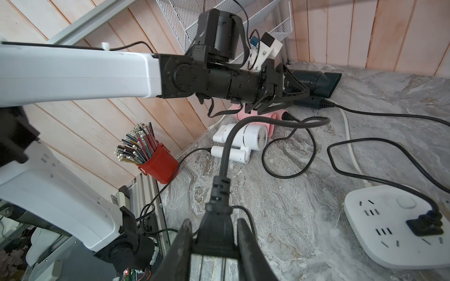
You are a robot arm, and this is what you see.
**If a vertical line is drawn on the image halfway between the white power strip and the white dryer, is the white power strip to its left or right?**
right

**The white power strip never gets reached by a sideways scan starting at the image centre if the scan goes which way, left or right?**
left

**Annotating this image, I draw a line starting at the white dryer and ending at the gripper. Does it head left or right?**
left

**Comparing closeness to the camera, which of these claims is a mistake: the white dryer is nearer or the white power strip is nearer?**
the white dryer is nearer

**Pulled directly away from the camera, would the white dryer lead the way ahead of the white power strip?**
yes

